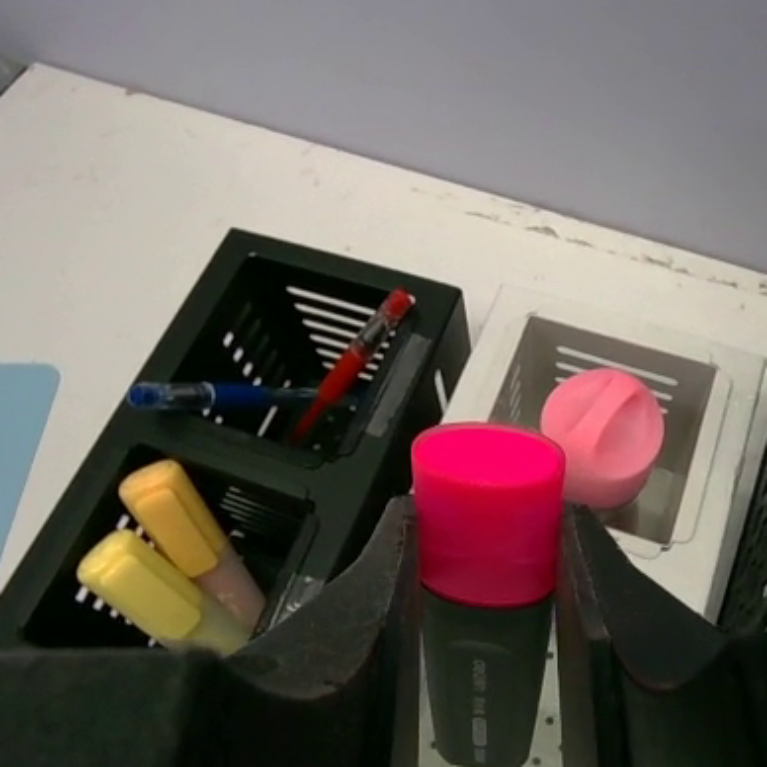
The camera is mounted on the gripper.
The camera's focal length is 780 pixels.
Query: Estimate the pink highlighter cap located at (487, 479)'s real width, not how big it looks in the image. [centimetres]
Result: 2.4 cm
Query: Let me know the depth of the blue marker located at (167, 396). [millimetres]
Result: 276 mm
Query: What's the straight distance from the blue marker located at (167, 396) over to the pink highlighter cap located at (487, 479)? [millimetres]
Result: 193 mm
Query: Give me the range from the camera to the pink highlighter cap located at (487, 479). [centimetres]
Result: 12.3 cm
